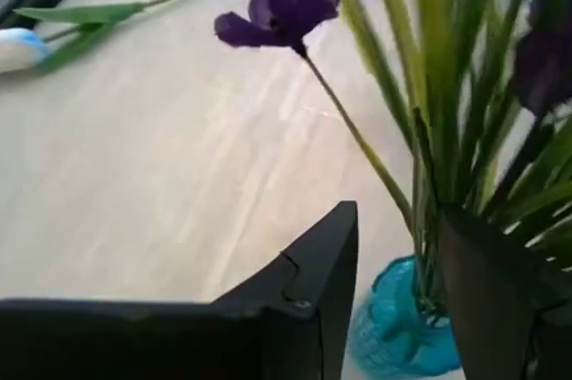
If the image were cropped to keep only x >= width / 2, would the green leaf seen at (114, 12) be cut out?
Answer:
yes
Should someone push the green leaf leftward, as the camera sees it, to bring it within the gripper's reach?
Answer:
no
